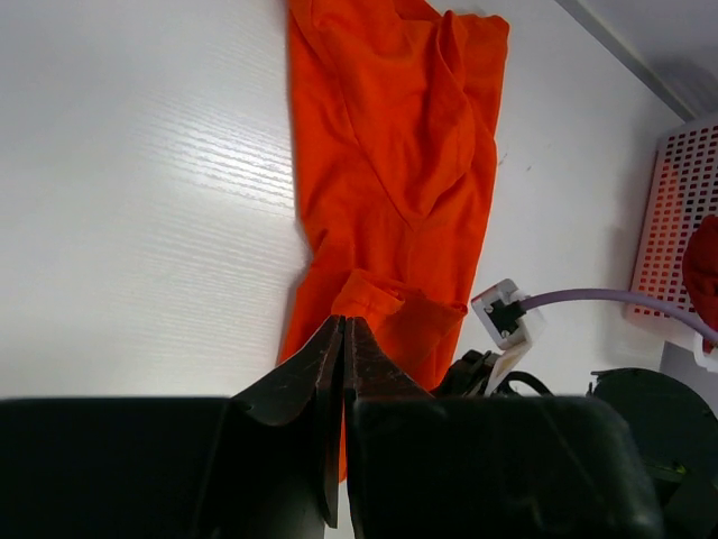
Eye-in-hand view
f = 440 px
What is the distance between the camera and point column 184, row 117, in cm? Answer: 28
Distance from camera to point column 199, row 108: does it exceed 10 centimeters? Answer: Yes.
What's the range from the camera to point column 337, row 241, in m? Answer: 0.33
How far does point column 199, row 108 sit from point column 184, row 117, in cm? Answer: 1
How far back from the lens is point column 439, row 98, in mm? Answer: 353
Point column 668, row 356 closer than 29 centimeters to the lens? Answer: No.
